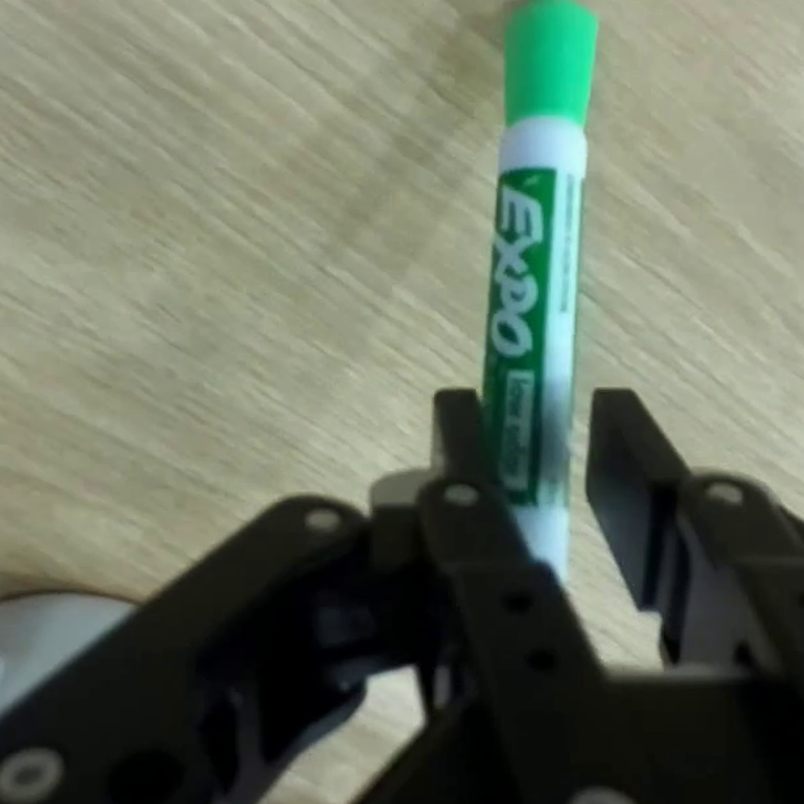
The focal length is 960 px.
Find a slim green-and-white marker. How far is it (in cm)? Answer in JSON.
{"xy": [551, 29], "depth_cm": 17.7}
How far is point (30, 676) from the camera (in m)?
0.232
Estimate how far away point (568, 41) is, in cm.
17.7
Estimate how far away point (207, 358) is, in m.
0.228
